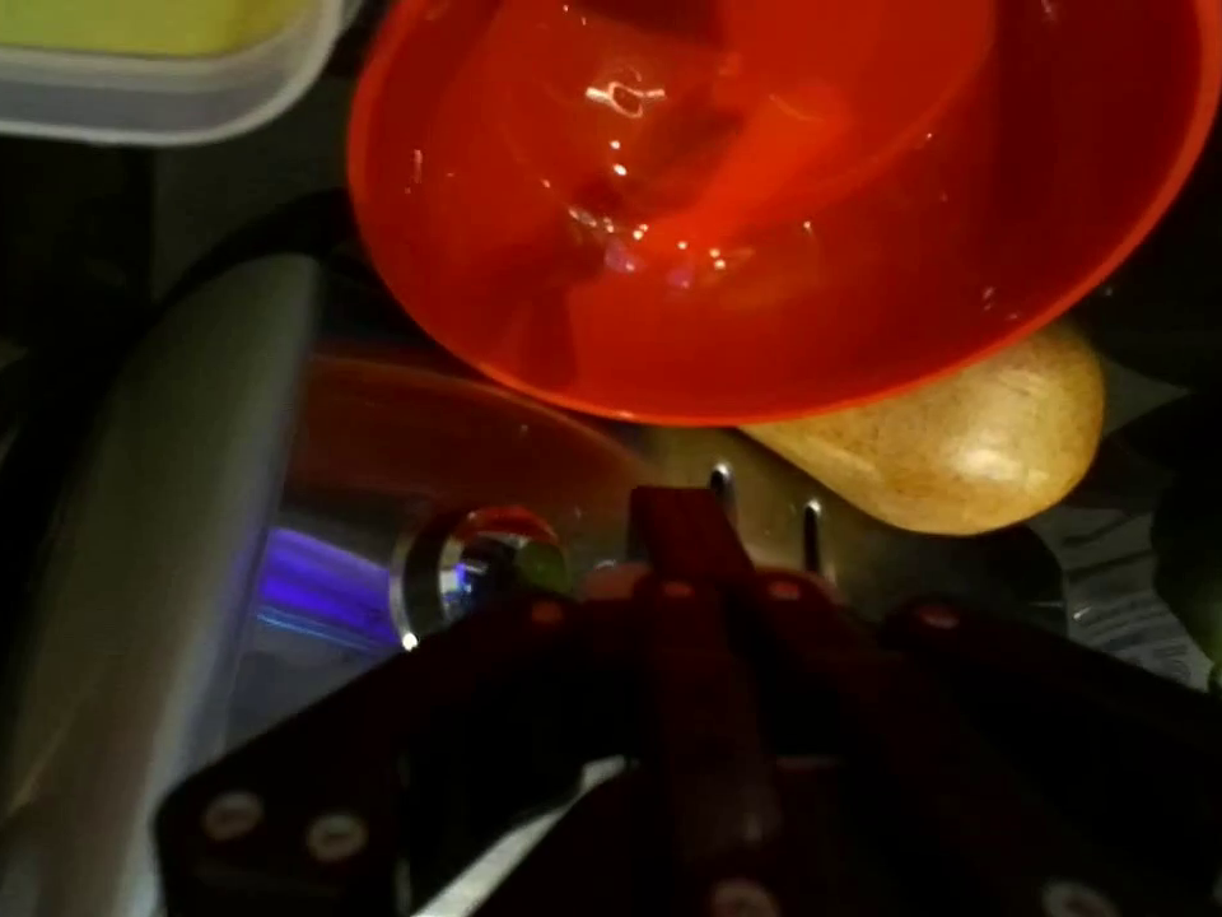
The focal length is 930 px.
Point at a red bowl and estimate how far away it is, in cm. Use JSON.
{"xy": [730, 208], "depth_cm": 20.9}
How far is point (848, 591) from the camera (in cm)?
24.6
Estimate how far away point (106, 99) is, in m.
0.14
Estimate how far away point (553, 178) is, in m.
0.21
